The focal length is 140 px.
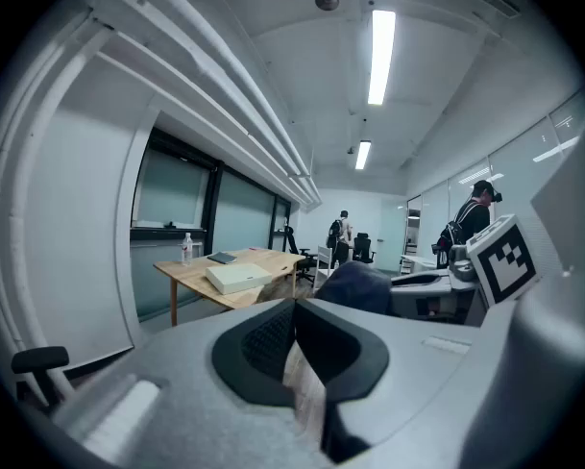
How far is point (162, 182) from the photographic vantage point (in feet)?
3.423

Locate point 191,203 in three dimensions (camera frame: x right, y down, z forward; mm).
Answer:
(-1117, -338, 1402)

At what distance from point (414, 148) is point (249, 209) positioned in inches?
167.91

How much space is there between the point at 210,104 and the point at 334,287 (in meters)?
1.535

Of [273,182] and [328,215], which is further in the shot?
[328,215]

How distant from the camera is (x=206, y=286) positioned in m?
0.684

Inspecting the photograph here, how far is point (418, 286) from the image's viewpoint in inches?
5.20

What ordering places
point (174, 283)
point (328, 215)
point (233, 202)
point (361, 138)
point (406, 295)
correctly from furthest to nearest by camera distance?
point (328, 215), point (361, 138), point (233, 202), point (174, 283), point (406, 295)

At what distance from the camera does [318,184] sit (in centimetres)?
474.3

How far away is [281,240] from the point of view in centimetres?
408.0

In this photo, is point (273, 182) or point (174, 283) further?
point (273, 182)

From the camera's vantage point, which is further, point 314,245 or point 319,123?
point 314,245

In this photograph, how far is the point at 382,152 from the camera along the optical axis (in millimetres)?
3285

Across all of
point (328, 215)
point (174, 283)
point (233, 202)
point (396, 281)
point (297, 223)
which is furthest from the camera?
point (328, 215)

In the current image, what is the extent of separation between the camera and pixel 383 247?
418.0 cm

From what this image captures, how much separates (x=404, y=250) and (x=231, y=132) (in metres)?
5.286

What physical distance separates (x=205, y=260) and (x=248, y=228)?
4.675ft

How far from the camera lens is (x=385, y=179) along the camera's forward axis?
424.7cm

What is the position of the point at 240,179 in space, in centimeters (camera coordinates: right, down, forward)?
(-79.9, -84.5, 207.2)

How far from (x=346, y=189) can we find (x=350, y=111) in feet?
8.817

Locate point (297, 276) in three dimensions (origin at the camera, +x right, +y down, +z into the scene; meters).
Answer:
(0.101, 0.890, 3.022)

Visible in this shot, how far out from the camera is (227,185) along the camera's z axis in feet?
6.109

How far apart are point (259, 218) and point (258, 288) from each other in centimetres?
214.2
